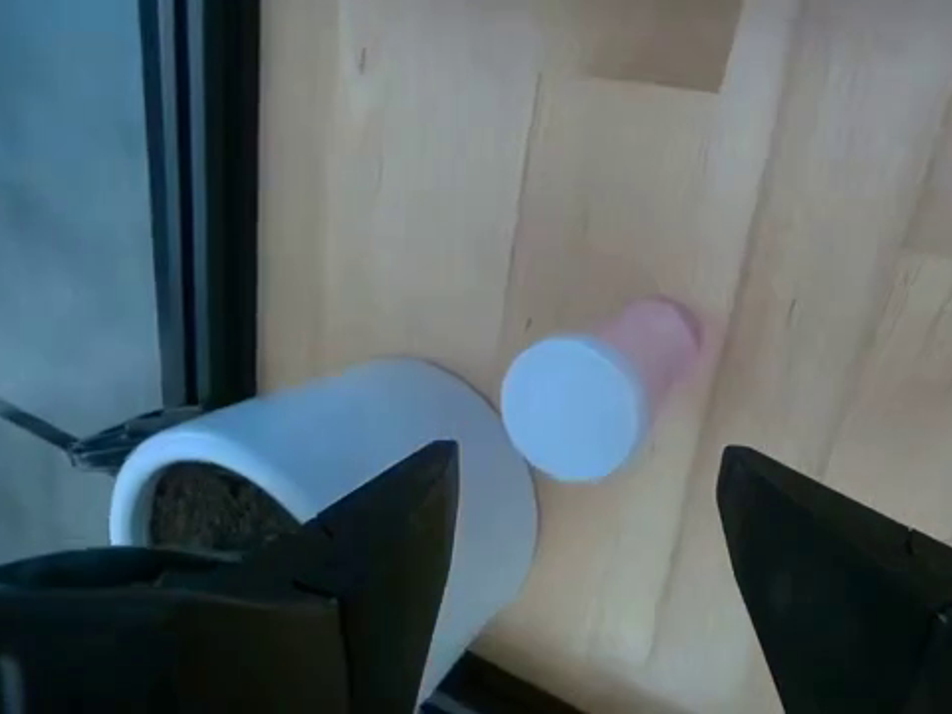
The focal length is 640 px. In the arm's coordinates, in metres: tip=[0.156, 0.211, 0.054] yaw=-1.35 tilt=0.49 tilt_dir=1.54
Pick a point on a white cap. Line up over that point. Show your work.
White cap: at (574, 395)
Spot straight below the gripper: (608, 460)
Offset right in the picture ≈ -0.007 m
Offset up in the picture ≈ 0.012 m
Picture right, in the arm's axes = (cos(yaw), sin(yaw)) = (cos(-1.35), sin(-1.35)) = (0.219, -0.976)
Picture up, in the arm's axes = (-sin(yaw), cos(yaw)) = (0.976, 0.219)
Move = offset right · picture right + offset up · picture up = -0.007 · (0.219, -0.976) + 0.012 · (0.976, 0.219) = (0.010, 0.009) m
Target = tip + move = (0.156, 0.211) + (0.010, 0.009) = (0.166, 0.220) m
Length of the move = √(0.010² + 0.009²) = 0.013 m
Lined up to begin with (within 0.02 m)? 0.013 < 0.02, so yes
